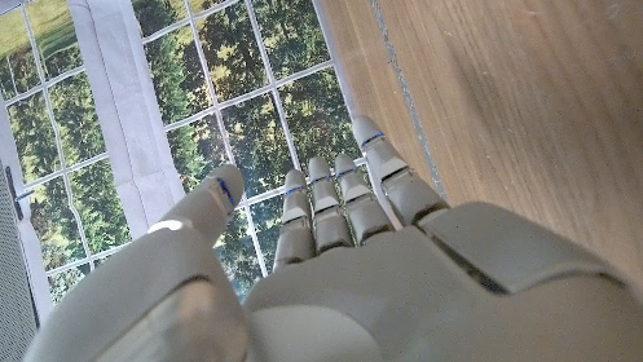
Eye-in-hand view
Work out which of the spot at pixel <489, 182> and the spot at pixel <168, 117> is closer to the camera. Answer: the spot at pixel <489, 182>
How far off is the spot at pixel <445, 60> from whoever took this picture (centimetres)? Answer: ~22.2 centimetres
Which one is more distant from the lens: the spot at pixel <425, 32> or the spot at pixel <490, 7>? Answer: the spot at pixel <425, 32>
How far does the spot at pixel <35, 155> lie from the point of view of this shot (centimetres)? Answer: ~61.6 centimetres
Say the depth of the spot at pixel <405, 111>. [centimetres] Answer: ~32.6 centimetres
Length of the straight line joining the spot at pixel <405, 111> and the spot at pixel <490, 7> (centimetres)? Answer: ~16.2 centimetres
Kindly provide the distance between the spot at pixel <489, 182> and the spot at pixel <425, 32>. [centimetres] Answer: ~11.8 centimetres
